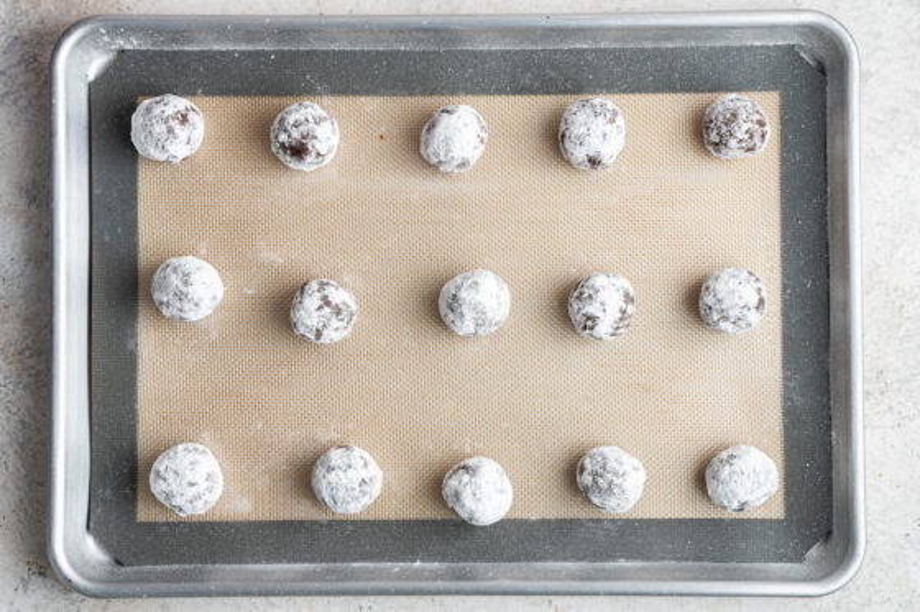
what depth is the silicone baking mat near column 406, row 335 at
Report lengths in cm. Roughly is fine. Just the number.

65

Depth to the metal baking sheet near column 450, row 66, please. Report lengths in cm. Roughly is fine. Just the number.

64

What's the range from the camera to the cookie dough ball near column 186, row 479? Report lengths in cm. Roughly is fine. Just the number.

62

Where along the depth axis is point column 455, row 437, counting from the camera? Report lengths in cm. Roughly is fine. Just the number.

65

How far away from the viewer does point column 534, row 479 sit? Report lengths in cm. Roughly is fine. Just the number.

65

